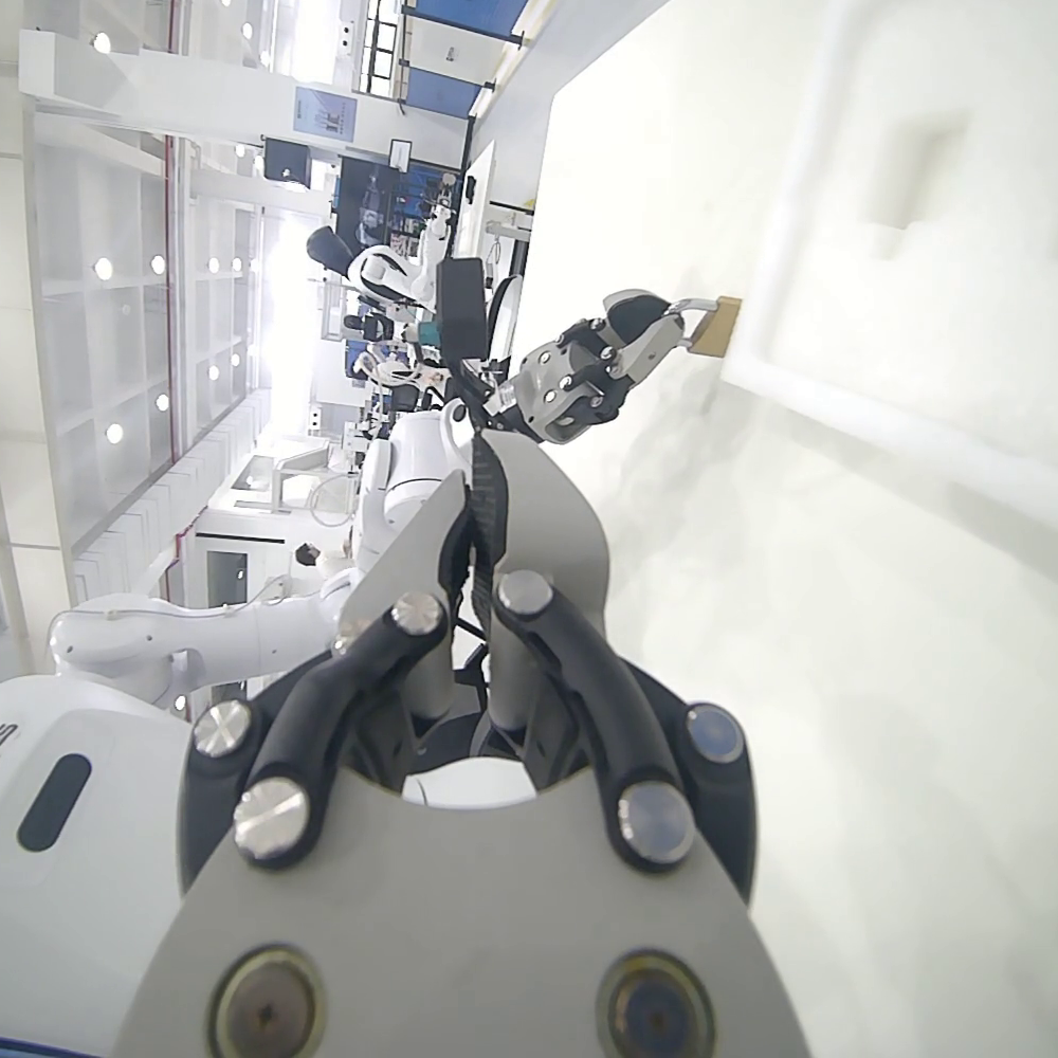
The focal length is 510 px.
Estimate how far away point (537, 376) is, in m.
0.375
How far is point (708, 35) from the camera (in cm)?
39.8
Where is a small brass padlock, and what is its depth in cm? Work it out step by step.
Position in the image: (717, 326)
Endpoints: (704, 355), (725, 296)
Size in the image = √((725 - 704)² + (355 - 296)²) = 63 px
True size ≈ 4.0 cm
Depth = focal length · true size / size in the image = 510 · 4.0 / 63 = 32.4 cm
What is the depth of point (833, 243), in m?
0.236
